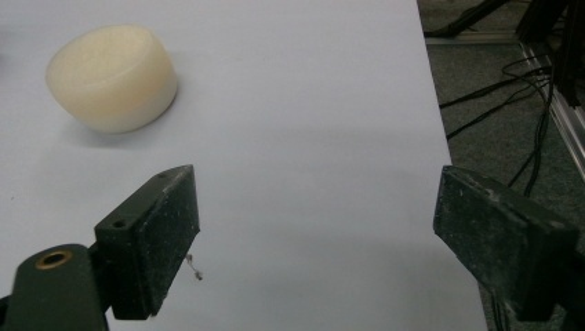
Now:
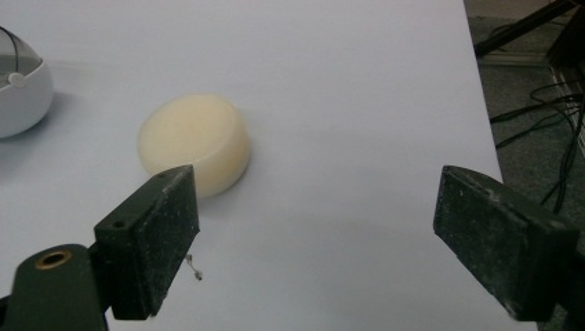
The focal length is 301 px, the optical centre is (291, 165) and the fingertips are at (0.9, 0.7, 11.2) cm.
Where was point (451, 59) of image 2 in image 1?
out of view
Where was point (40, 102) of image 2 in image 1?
out of view
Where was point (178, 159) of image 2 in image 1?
[89, 83]
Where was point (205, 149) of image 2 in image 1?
[115, 69]
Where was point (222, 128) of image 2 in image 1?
[136, 51]
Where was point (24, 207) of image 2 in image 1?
out of view
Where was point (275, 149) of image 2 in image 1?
[204, 83]
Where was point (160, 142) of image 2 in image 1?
[70, 66]
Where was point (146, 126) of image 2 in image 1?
[58, 56]
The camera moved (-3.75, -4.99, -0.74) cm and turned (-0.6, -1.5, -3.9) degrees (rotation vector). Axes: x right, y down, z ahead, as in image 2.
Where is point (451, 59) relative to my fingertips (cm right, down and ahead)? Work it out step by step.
Same point in image 1: out of view, so can't triangulate
Depth ≈ 23.5 cm
Right of the camera = (x − centre x) × depth ÷ focal length = (451 − 291) × 23.5 ÷ 301 = 12.5 cm
Down from the camera = (y − centre y) × depth ÷ focal length = (59 − 165) × 23.5 ÷ 301 = -8.3 cm
From the fingertips = (right, down, depth) − fingertips = (12.5, -8.3, 23.5) − (0.9, 0.7, 11.2) = (11.6, -9.0, 12.3) cm
If I closed now, would that point be between the fingertips? no
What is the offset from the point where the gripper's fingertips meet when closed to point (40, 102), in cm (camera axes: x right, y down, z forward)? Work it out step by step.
Same point in image 1: out of view, so can't triangulate
Depth ≈ 22.9 cm
Right of the camera ≈ -19.3 cm
Down from the camera ≈ -4.8 cm
From the fingertips = (right, down, depth) − fingertips = (-19.3, -4.8, 22.9) − (0.9, 0.7, 11.2) = (-20.2, -5.5, 11.7) cm
If I closed now, would that point be between the fingertips? no
